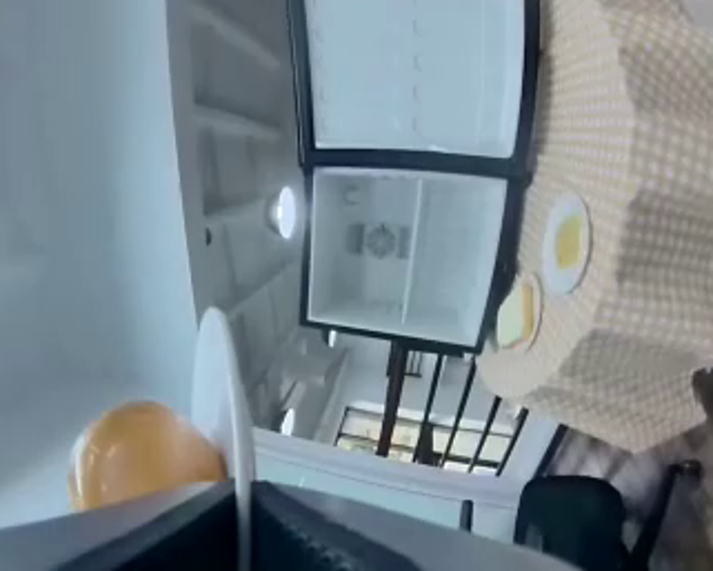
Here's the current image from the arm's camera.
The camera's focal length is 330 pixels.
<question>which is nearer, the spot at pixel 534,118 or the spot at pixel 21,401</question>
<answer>It looks like the spot at pixel 534,118 is nearer.</answer>
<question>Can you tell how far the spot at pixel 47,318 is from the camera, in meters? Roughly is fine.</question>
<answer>The depth is 2.0 meters.</answer>
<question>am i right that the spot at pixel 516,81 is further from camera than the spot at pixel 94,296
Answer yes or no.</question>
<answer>no</answer>
